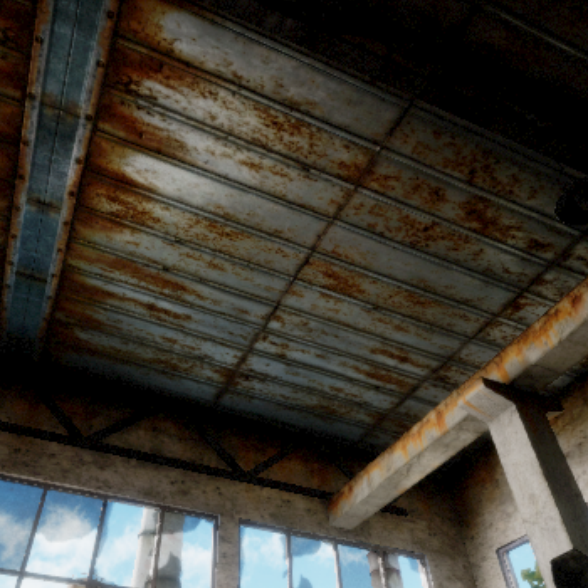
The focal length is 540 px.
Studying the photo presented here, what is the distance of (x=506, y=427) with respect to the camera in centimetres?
668

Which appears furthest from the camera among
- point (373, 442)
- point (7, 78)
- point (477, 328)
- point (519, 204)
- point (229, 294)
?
point (373, 442)

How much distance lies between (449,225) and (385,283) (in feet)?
3.99

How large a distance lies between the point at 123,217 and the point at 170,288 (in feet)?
4.47

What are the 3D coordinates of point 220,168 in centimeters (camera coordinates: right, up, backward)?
(-93, 155, -667)

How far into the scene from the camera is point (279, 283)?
7.98 metres

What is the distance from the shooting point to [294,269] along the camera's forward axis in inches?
308

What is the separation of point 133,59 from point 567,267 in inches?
250

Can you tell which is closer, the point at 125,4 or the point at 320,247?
the point at 125,4

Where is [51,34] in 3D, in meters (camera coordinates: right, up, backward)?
(-2.55, 2.72, -5.50)

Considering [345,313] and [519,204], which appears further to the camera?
[345,313]

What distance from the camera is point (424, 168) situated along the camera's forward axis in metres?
6.82

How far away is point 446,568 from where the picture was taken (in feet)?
33.1

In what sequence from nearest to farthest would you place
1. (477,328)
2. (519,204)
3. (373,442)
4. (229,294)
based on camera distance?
(519,204) < (229,294) < (477,328) < (373,442)

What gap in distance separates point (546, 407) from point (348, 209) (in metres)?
3.48

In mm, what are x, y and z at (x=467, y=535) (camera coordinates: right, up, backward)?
(3338, -4702, -10704)

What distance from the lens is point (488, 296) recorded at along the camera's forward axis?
832 centimetres

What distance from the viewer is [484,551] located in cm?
1022

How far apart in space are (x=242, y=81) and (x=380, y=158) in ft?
6.21

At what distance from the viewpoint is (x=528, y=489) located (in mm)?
6128

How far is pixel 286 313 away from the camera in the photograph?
8.41 meters

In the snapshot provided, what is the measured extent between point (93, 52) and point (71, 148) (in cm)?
122

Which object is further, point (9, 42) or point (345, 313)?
point (345, 313)
